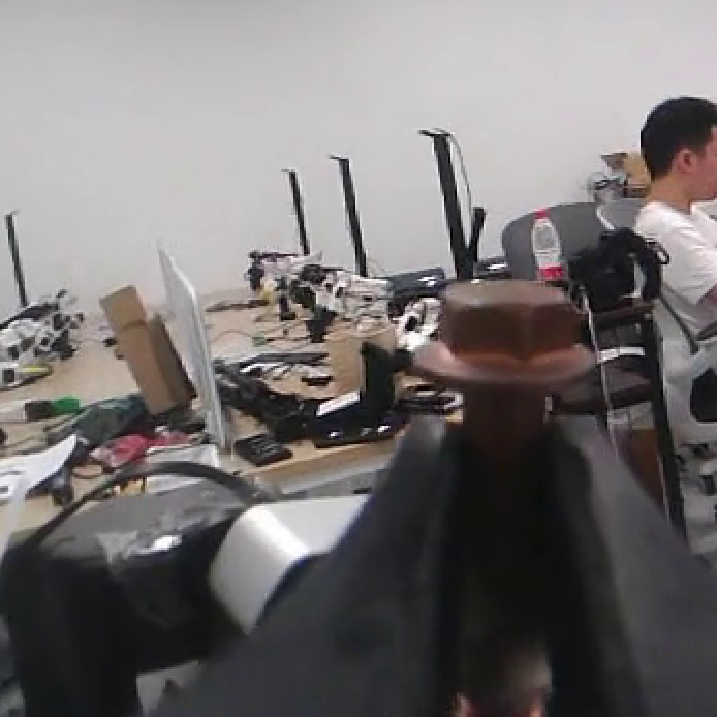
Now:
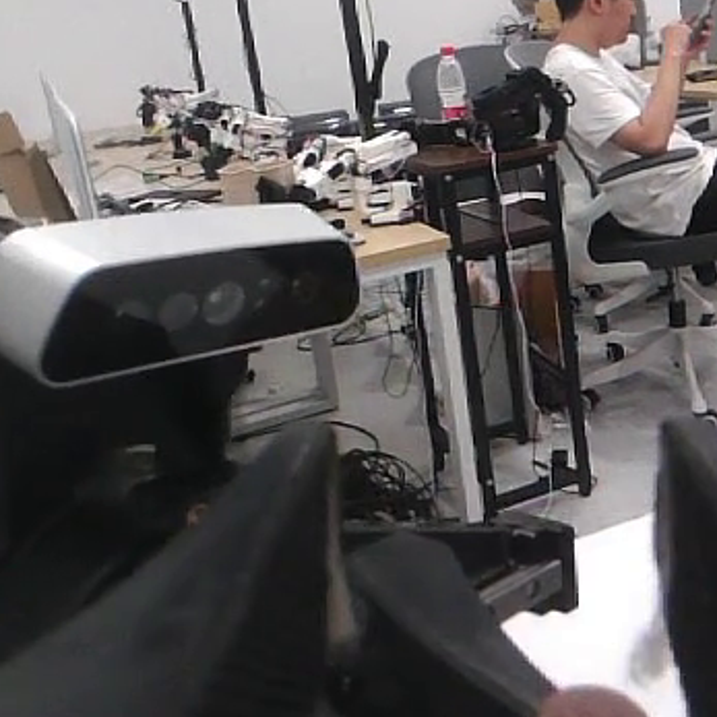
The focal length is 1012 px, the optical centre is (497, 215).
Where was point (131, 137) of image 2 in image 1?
[240, 300]
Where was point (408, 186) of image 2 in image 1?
hidden
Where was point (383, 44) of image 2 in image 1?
[480, 211]
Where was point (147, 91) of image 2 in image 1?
[256, 256]
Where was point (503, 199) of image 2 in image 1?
[601, 357]
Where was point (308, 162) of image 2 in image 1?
[410, 325]
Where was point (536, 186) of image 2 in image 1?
[633, 342]
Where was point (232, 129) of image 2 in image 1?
[336, 292]
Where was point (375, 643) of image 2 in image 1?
out of view
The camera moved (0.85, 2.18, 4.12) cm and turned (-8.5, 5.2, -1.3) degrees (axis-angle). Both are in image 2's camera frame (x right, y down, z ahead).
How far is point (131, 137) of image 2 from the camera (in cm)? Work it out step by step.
Match in image 1: (240, 300)
Lens distortion: small
Without the rotation = (240, 300) rotated by (8.5, -5.2, 1.3) degrees = (140, 143)
Disparity in x = 140 - 131 = 9 px, too small to triangulate
Estimated depth: about 405.4 cm
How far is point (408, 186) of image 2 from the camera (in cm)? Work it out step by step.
Match in image 1: hidden, so can't triangulate
Estimated depth: about 212.6 cm
